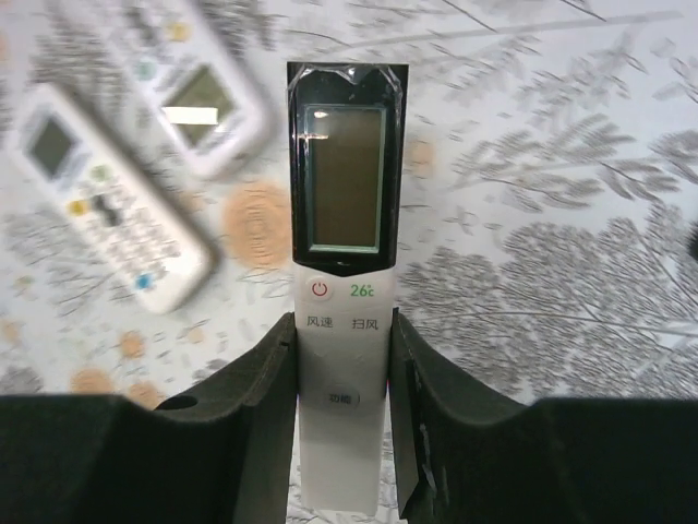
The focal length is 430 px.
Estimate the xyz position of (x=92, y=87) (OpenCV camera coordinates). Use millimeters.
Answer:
(-142, -98, 233)

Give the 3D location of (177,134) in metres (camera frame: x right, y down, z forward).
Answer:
(-0.081, -0.062, 0.200)

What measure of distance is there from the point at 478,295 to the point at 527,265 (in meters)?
0.03

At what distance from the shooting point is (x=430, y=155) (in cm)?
19.0

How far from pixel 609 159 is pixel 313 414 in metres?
0.15

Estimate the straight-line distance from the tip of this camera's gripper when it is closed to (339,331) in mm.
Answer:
26

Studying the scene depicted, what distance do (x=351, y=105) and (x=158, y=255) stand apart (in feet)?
0.50

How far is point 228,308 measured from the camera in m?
0.24

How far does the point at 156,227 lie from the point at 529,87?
0.18 metres

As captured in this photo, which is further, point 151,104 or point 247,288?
point 247,288

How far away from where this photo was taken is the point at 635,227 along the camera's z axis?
0.17 meters

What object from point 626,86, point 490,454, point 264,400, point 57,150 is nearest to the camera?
point 490,454

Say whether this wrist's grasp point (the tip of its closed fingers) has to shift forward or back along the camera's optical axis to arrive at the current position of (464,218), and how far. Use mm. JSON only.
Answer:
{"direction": "forward", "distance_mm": 42}

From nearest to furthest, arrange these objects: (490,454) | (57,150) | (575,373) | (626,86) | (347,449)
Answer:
(490,454), (347,449), (626,86), (575,373), (57,150)

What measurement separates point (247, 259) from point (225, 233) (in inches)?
0.72

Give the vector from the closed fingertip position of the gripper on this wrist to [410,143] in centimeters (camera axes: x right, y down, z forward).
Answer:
(2.9, -7.4, 4.2)

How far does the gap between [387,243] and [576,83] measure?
4.67 inches

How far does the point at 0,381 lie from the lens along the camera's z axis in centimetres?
30.4

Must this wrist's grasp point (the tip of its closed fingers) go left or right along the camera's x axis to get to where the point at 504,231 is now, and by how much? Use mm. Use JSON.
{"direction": "right", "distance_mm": 69}

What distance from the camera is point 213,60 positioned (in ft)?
0.61

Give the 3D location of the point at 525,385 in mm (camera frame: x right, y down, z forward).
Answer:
(82, 55, 198)

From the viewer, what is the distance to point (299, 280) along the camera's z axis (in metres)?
0.12

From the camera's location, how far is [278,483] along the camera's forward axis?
0.10 metres

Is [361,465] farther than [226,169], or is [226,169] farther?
[226,169]

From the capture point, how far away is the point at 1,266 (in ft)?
0.92

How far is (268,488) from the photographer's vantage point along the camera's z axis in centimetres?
8.9

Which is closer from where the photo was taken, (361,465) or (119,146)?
(361,465)
